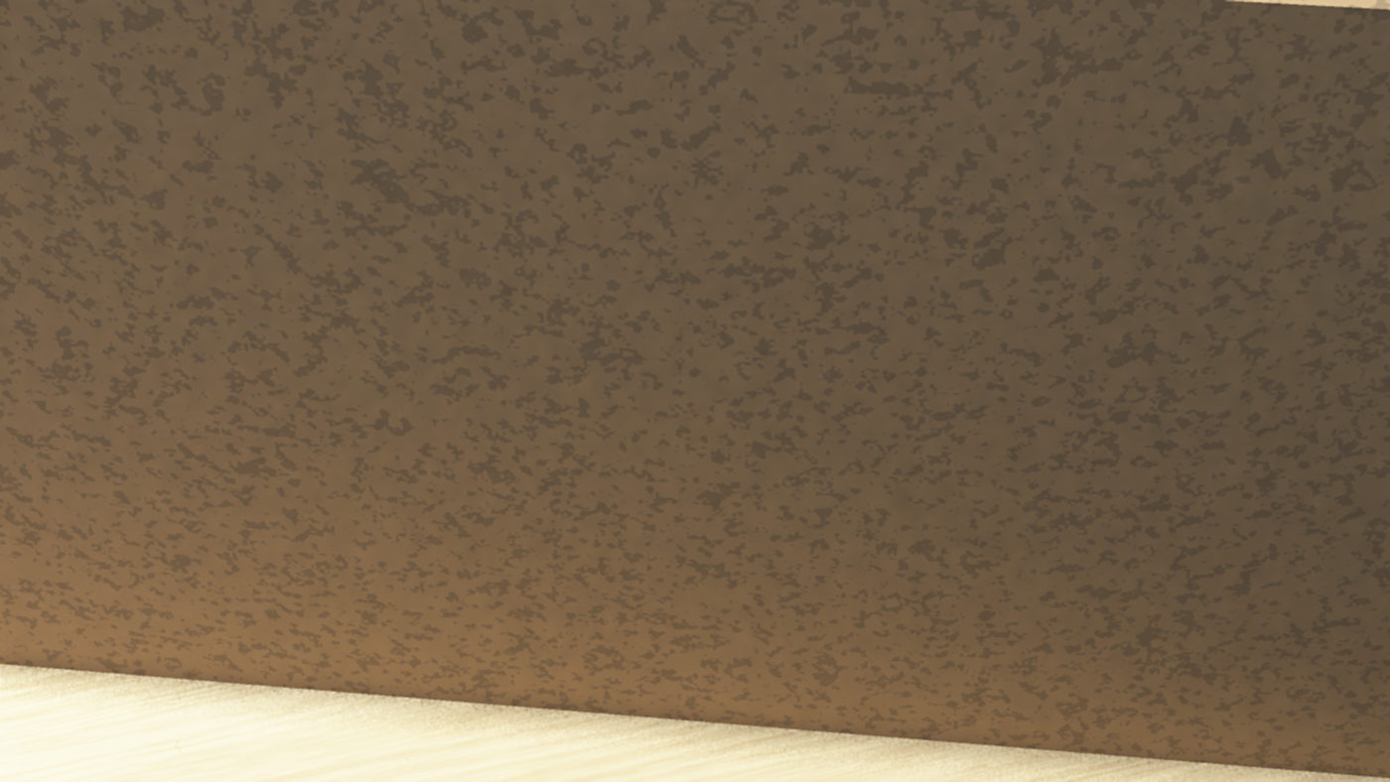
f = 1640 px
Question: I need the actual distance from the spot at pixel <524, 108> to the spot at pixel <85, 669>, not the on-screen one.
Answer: Around 17.8 centimetres

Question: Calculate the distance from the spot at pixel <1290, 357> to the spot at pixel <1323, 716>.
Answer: Around 9.6 centimetres

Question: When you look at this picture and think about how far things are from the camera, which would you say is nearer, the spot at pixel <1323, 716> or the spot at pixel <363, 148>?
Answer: The spot at pixel <363, 148>

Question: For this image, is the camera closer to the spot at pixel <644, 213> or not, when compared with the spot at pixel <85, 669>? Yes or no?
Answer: Yes

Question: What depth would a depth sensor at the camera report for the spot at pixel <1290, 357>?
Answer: Around 23.9 centimetres

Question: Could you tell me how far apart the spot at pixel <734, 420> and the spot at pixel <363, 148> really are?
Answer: Around 7.2 centimetres

